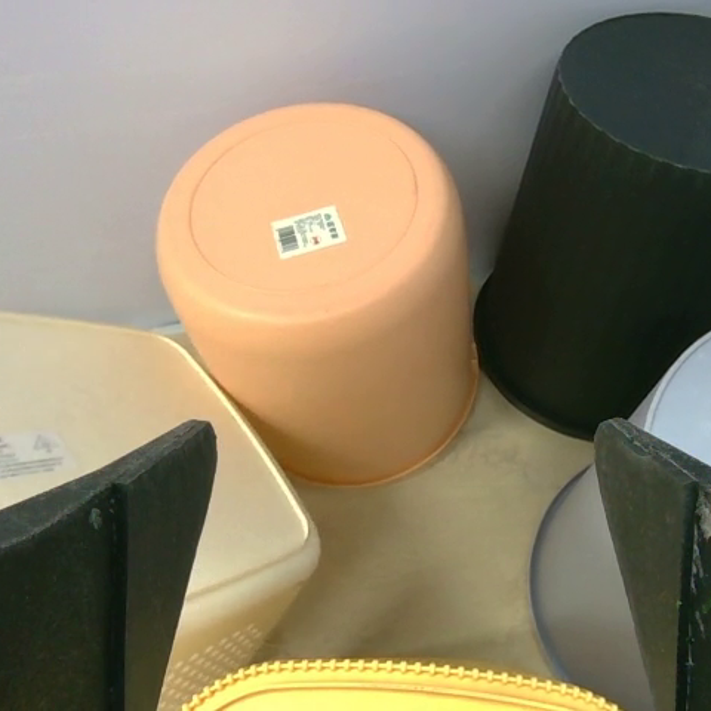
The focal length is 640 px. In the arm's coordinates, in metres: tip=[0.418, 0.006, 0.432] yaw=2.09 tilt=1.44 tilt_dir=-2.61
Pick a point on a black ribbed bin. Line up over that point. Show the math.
Black ribbed bin: pixel (692, 126)
Where the gripper would land: (452, 658)
Gap right in the picture: about 0.163 m
Gap up in the picture: about 0.256 m
Picture right, in the arm's axes = (cos(yaw), sin(yaw)) = (cos(2.09), sin(2.09)) = (-0.496, 0.868)
Picture up, in the arm's axes = (-sin(yaw), cos(yaw)) = (-0.868, -0.496)
Move = gap right * picture right + gap up * picture up = 0.163 * (-0.496, 0.868) + 0.256 * (-0.868, -0.496) = (-0.303, 0.015) m
Target = tip + move = (0.418, 0.006) + (-0.303, 0.015) = (0.115, 0.021) m
Distance to move = sqrt((-0.303)^2 + 0.015^2) = 0.303 m
Lined up already (within 0.02 m)? 0.303 >= 0.02, so no
